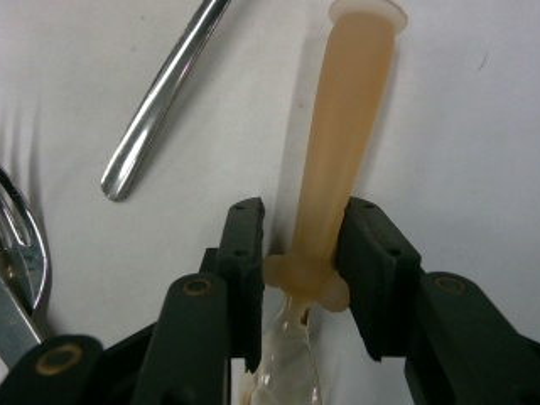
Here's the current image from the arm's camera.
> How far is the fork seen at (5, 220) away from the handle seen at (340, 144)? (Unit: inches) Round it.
Approximately 4 inches
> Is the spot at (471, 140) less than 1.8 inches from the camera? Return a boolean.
False
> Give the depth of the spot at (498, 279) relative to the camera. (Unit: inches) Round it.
Approximately 4 inches
